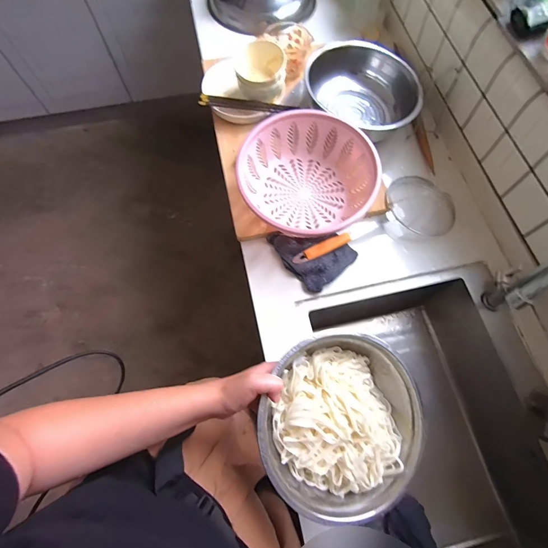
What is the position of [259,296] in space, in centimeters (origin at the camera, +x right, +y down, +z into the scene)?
(-3.2, 4.8, 67.9)

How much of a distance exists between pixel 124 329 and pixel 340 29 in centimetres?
146.8

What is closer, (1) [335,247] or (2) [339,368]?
(2) [339,368]

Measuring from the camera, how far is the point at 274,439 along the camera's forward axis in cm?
41.3

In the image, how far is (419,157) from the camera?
0.822m

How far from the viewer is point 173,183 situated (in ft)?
5.649

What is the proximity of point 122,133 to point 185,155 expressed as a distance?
0.446 m

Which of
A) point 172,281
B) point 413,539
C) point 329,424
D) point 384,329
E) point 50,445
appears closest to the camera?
point 50,445

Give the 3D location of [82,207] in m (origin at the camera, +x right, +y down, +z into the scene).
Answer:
(-1.040, -0.364, 1.728)

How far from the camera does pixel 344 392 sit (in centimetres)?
42.1

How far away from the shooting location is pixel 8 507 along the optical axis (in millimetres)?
231

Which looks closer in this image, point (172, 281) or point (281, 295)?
point (281, 295)

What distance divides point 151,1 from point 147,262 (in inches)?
45.40

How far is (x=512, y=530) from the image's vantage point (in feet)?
2.164

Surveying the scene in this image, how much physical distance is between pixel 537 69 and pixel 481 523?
0.948 metres

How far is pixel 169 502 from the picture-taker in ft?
1.092

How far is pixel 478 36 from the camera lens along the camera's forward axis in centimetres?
67.4

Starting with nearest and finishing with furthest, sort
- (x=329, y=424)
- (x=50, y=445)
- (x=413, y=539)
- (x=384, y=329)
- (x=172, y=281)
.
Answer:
(x=50, y=445) → (x=329, y=424) → (x=413, y=539) → (x=384, y=329) → (x=172, y=281)

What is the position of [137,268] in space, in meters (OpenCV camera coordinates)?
(-0.706, -0.030, 1.646)

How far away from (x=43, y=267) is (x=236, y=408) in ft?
5.498

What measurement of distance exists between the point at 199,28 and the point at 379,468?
1.251 m

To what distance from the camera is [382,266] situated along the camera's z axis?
1.017 metres

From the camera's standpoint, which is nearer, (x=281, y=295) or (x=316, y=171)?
(x=281, y=295)
